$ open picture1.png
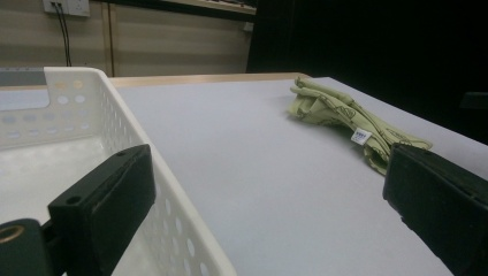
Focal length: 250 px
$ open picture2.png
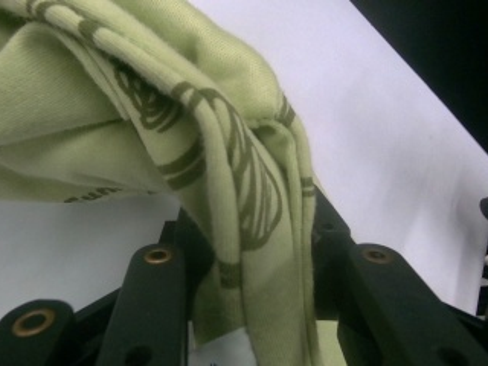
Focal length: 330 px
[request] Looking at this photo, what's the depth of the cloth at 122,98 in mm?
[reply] 67
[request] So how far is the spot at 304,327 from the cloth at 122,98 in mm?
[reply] 65
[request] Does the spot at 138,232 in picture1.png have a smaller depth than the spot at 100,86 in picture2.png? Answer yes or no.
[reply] no
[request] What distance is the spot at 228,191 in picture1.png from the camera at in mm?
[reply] 249
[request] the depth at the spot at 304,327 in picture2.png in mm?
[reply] 78
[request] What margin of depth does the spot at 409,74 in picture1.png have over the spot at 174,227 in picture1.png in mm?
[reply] 719
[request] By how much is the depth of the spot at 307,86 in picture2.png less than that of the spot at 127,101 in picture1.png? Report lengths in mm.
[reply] 59
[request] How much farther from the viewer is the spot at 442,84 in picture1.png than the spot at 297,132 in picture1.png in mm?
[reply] 388
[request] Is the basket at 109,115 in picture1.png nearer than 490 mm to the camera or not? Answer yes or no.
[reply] yes
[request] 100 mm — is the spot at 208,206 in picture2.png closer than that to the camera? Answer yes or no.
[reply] yes
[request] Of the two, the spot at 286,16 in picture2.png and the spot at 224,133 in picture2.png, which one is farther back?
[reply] spot at 286,16 in picture2.png
